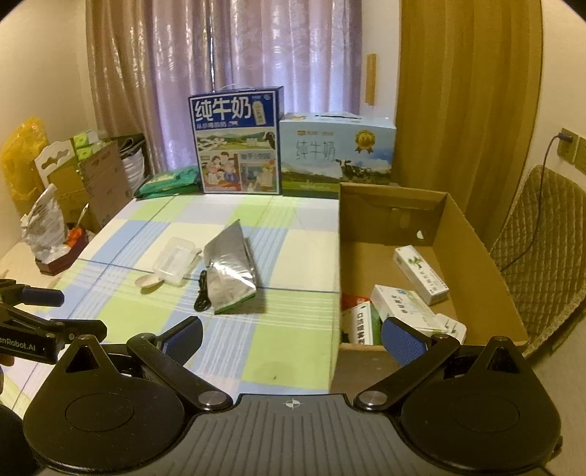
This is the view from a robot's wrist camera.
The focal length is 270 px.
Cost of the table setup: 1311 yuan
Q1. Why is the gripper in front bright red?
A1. It isn't red; the gripper is black.

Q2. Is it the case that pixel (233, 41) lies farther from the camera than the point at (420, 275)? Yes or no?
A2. Yes.

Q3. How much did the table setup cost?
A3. 1311 yuan

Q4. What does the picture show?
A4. A table with a checkered cloth holds an open cardboard box with small packages inside, a silver pouch and some cartons, with black gripper parts in the foreground.

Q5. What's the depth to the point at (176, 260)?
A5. 0.504 m.

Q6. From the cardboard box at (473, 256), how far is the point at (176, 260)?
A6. 0.523 m.

